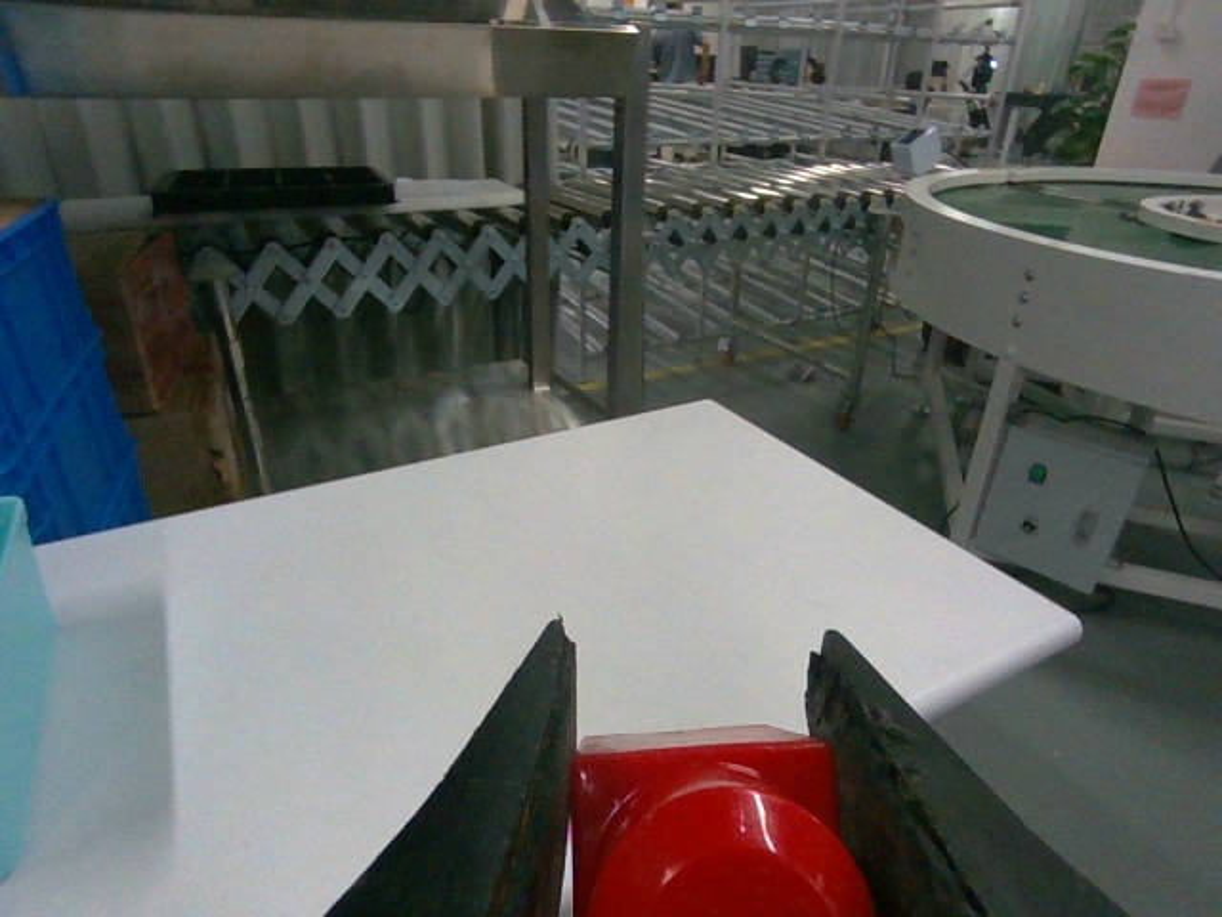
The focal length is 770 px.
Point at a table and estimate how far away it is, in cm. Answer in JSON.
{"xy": [382, 633], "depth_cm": 55.2}
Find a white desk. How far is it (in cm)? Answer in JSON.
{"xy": [478, 574], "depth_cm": 62.2}
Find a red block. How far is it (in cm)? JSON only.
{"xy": [711, 831], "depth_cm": 7.0}
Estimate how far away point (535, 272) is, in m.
1.497
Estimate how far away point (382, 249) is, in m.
1.600
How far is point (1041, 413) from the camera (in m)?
1.589
